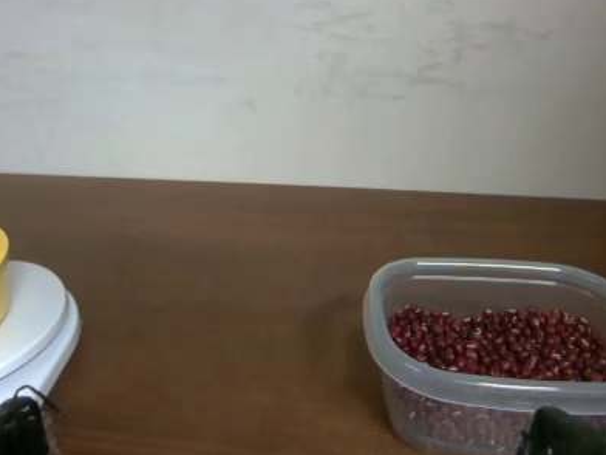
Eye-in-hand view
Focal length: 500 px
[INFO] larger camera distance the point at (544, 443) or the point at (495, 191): The point at (495, 191).
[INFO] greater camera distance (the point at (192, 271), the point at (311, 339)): The point at (192, 271).
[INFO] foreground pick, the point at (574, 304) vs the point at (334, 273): The point at (574, 304).
